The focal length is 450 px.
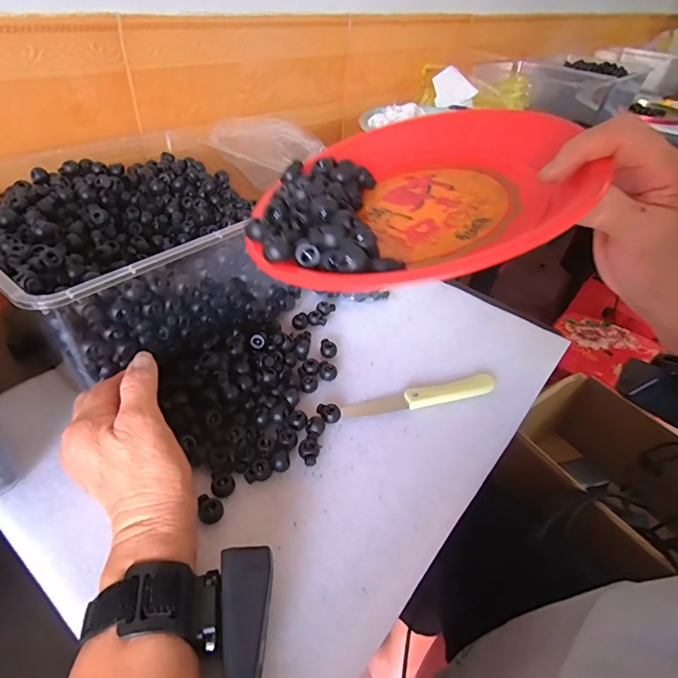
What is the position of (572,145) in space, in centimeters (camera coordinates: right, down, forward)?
(13.8, -11.5, 26.4)

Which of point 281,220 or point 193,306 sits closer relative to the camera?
point 281,220

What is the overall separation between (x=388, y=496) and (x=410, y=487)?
0.02 meters

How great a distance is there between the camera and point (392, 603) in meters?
0.30

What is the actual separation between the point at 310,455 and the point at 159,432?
13.2 cm

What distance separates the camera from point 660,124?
1564 mm

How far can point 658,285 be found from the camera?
0.29 metres

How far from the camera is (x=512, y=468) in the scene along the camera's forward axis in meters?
0.59

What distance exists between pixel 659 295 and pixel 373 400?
24.5 centimetres

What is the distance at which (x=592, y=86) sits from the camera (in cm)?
133.9

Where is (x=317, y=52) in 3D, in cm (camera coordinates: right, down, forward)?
(-4.1, -53.0, 82.5)

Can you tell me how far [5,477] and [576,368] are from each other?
1079 mm

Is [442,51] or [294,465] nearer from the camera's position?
[294,465]

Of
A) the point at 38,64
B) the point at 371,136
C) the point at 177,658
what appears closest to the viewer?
the point at 177,658

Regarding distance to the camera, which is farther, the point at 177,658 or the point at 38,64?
the point at 38,64

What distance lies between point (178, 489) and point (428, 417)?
23.4 cm

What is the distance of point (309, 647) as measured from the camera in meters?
0.28

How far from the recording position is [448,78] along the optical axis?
985mm

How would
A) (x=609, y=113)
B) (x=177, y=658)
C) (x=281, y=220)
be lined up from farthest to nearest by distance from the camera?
(x=609, y=113)
(x=281, y=220)
(x=177, y=658)

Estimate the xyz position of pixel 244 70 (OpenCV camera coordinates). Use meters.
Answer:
(-0.158, -0.450, 0.747)

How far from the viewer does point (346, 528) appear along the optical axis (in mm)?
337

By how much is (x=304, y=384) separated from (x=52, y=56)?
51.8 centimetres

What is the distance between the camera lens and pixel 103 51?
1.905 feet
